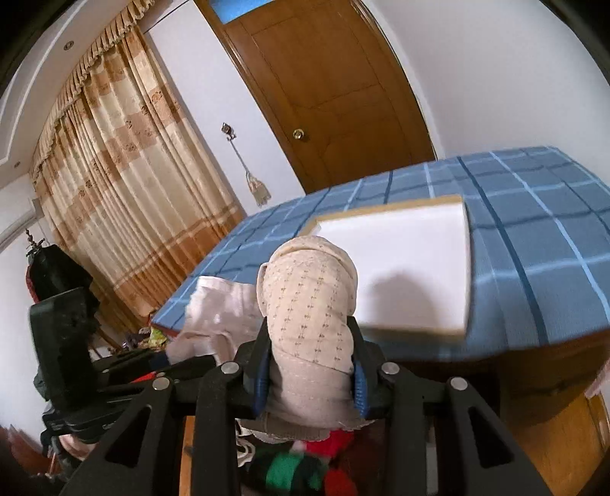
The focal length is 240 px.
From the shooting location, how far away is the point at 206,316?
0.622 feet

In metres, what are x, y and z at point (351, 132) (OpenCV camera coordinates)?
(0.262, -0.785, 1.244)

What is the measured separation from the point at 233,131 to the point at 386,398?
1562 millimetres

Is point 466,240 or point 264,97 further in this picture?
point 264,97

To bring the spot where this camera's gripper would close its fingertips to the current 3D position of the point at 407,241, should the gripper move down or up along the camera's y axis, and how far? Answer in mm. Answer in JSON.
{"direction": "up", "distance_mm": 70}

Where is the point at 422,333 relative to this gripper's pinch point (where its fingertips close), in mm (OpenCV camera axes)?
(99, 25, 52)

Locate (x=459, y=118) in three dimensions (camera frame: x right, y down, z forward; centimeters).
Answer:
(78.0, -74.3, 84.8)

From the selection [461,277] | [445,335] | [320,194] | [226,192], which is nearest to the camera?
[445,335]

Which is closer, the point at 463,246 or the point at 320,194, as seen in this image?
the point at 463,246

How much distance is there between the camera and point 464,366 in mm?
165

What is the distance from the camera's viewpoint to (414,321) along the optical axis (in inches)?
8.99

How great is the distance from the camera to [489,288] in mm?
199

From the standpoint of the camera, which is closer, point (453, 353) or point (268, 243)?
point (453, 353)

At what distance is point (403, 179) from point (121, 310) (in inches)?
111.23

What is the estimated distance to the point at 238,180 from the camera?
1.44 meters

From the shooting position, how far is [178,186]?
1343mm

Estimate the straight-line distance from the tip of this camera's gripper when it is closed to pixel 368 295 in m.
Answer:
0.18

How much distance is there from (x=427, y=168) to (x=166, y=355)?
26.16 inches

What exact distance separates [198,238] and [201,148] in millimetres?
635

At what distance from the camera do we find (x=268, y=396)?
0.08m

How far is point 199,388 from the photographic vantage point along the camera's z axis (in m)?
0.06

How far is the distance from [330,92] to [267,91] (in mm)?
375

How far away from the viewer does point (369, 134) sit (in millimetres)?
1239

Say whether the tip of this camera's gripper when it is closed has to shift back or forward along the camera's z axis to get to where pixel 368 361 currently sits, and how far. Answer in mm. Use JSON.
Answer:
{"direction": "back", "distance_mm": 51}

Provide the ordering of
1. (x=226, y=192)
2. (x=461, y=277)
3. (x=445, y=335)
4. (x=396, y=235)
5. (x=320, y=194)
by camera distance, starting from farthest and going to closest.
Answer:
(x=226, y=192) → (x=320, y=194) → (x=396, y=235) → (x=461, y=277) → (x=445, y=335)

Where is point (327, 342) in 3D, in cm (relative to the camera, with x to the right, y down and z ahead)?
(0.7, 3.0, 8.5)

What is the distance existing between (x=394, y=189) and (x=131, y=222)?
187.9cm
